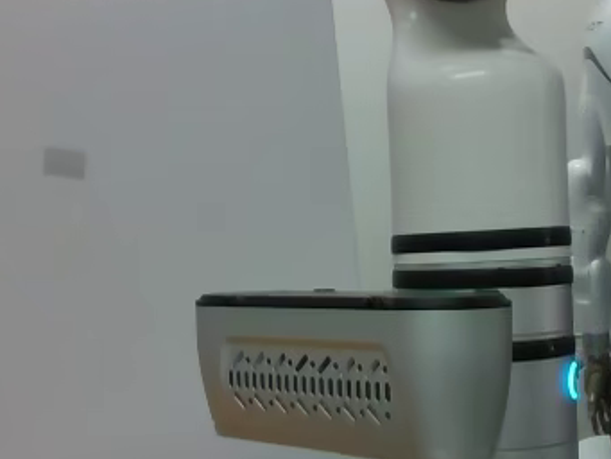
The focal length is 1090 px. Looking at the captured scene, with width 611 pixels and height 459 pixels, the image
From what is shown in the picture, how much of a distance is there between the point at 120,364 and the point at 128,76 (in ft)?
0.69

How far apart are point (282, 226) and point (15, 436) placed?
0.26 m

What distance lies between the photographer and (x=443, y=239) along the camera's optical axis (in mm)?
366

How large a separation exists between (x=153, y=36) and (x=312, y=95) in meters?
0.12

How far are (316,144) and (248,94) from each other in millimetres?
59

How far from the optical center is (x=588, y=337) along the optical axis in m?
2.43

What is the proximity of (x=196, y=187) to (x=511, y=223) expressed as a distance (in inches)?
17.59

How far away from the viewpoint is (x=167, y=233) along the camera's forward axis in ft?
2.59

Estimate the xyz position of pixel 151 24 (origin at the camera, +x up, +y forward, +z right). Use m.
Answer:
(0.143, 0.769, -0.107)

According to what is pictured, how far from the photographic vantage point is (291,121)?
0.77 m

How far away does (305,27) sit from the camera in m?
0.76

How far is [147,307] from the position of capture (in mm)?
797

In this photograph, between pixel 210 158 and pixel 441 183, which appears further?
pixel 210 158

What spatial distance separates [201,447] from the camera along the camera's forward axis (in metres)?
0.81

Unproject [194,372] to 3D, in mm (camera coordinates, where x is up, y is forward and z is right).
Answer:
(-105, 800, -82)

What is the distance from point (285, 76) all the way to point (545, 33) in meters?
1.98

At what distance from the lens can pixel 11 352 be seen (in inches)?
31.76

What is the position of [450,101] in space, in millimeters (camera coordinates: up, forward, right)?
(42, 369, 48)

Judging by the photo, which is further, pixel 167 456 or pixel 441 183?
pixel 167 456

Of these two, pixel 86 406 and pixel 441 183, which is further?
pixel 86 406

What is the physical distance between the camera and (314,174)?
77.8 cm
